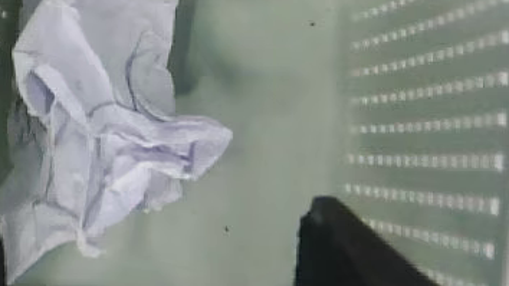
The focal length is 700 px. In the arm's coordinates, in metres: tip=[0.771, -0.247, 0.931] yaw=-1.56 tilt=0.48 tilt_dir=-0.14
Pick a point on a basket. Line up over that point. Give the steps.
Basket: pixel (440, 42)
Going straight down, the gripper lands at: (121, 175)
Gap right in the picture: about 0.096 m
Gap up in the picture: about 0.038 m
Picture right, in the arm's axes = (cos(yaw), sin(yaw)) = (cos(-1.56), sin(-1.56)) = (0.011, -1.000)
Picture up, in the arm's axes = (-sin(yaw), cos(yaw)) = (1.000, 0.011)
Move = gap right * picture right + gap up * picture up = 0.096 * (0.011, -1.000) + 0.038 * (1.000, 0.011) = (0.039, -0.096) m
New position = tip + move = (0.771, -0.247) + (0.039, -0.096) = (0.810, -0.343) m
Distance to move = sqrt(0.039^2 + (-0.096)^2) = 0.104 m
Lined up before the move (within 0.02 m)? 0.104 >= 0.02, so no
